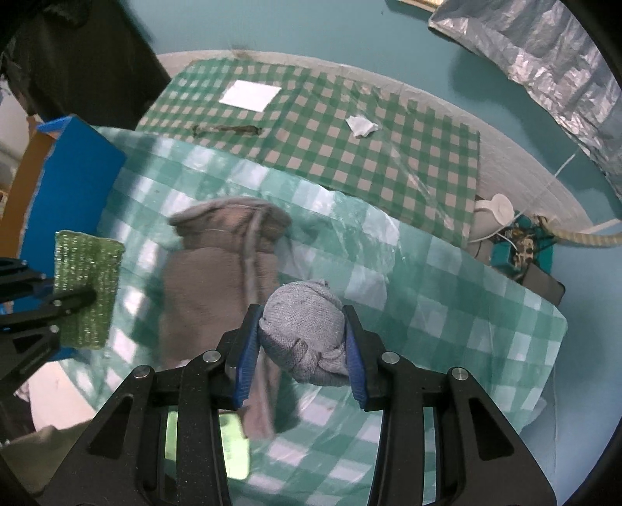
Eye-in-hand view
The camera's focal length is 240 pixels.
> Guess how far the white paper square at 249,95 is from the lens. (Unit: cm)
64.1
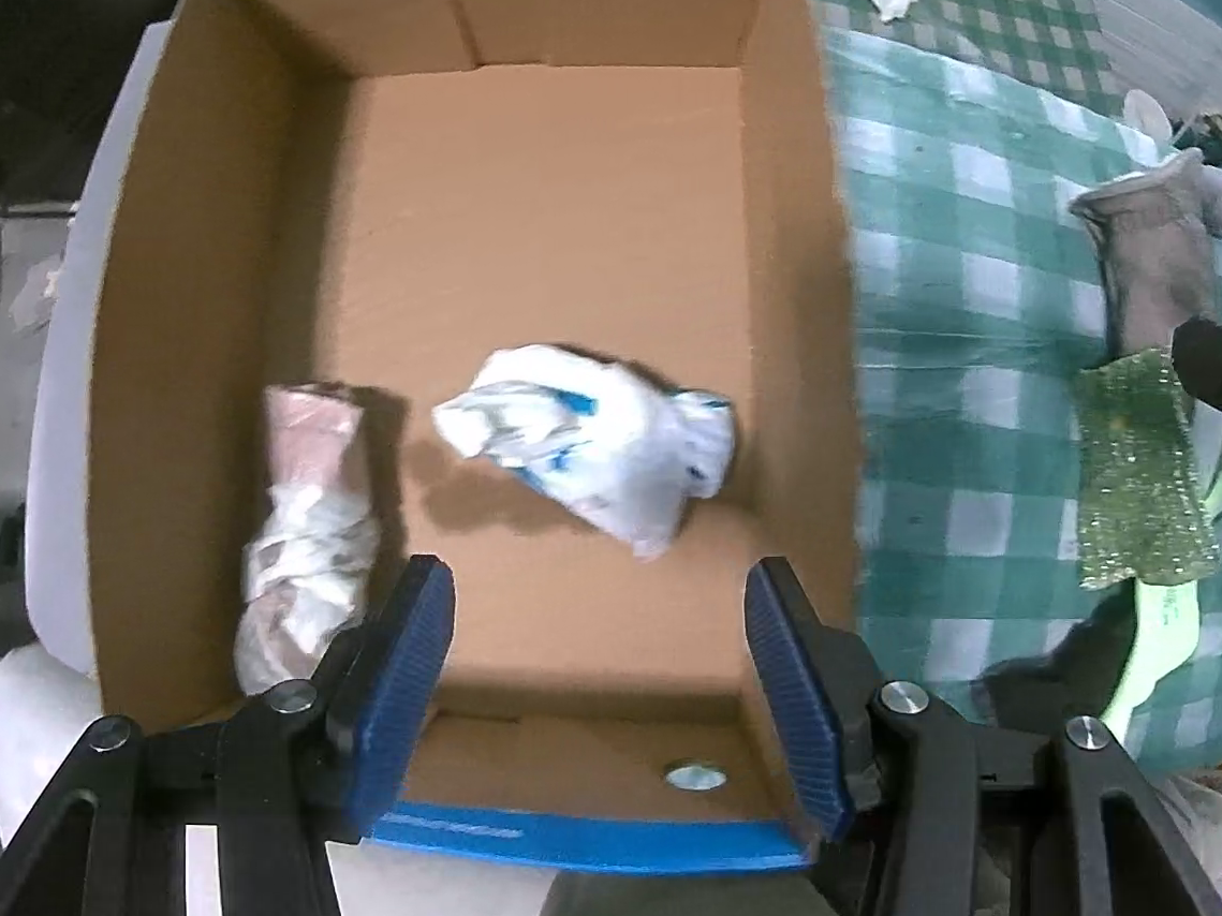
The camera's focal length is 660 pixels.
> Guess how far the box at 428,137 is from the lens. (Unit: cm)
28.1
